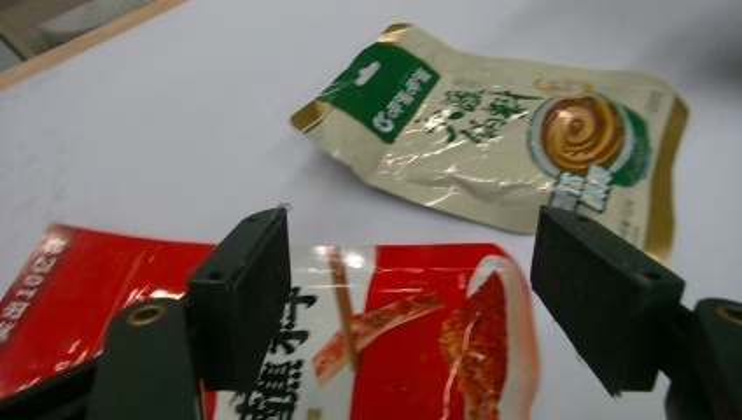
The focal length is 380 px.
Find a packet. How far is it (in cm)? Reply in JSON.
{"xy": [490, 137], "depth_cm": 19.0}
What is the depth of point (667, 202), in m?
0.165
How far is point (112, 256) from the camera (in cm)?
18.0
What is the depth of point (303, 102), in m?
0.246
